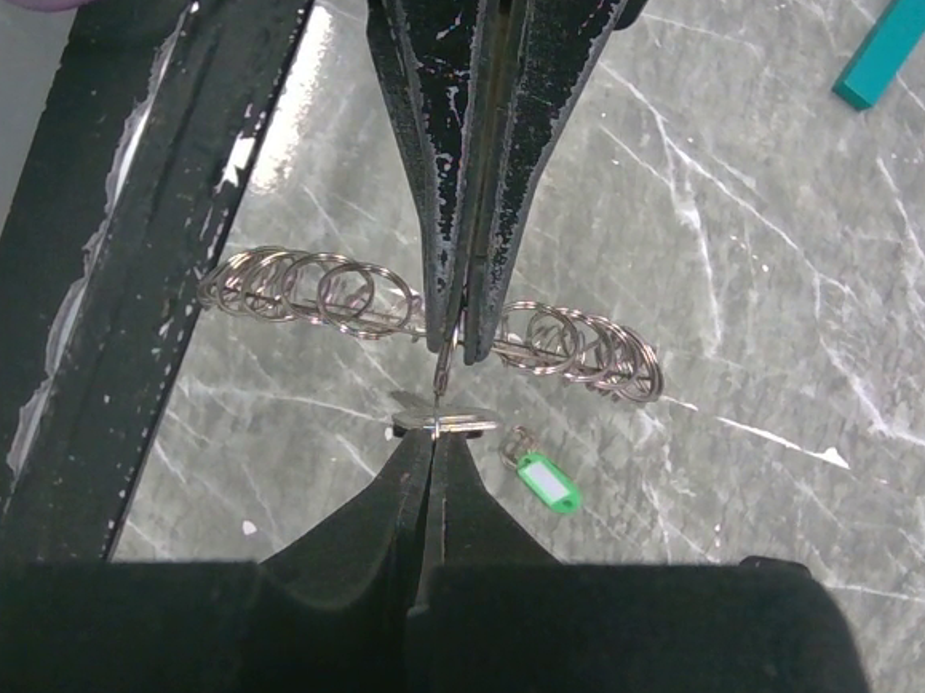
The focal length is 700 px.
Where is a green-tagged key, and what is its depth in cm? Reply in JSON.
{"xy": [545, 478], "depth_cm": 44.2}
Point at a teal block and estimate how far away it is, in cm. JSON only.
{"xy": [908, 18], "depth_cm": 42.8}
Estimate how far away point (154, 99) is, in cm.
40.4
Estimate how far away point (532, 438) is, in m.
0.45
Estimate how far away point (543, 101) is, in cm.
11.4
